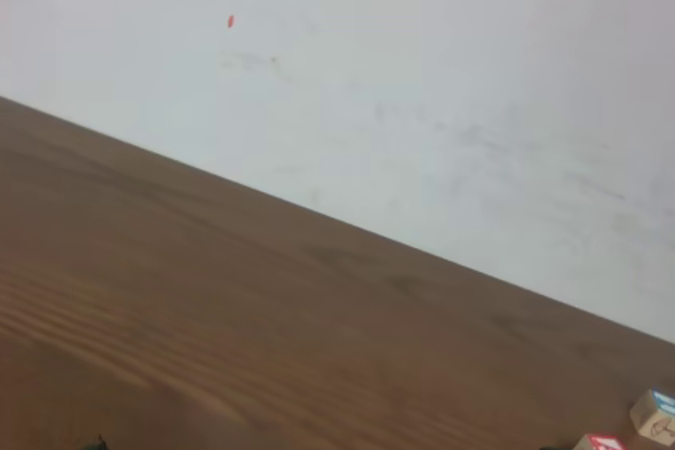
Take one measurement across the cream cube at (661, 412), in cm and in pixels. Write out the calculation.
True size ≈ 3.7 cm
Endpoints: (651, 437), (668, 398)
Size in pixels = √((668 - 651)² + (437 - 398)²) = 43 px
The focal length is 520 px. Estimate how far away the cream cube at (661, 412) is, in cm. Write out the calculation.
Depth = focal length × true size / size in pixels = 520 × 3.7 / 43 = 44.7 cm
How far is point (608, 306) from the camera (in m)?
0.616
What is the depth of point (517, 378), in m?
0.459
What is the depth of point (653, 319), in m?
0.616
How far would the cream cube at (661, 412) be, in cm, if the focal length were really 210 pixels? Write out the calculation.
Depth = focal length × true size / size in pixels = 210 × 3.7 / 43 = 18.1 cm
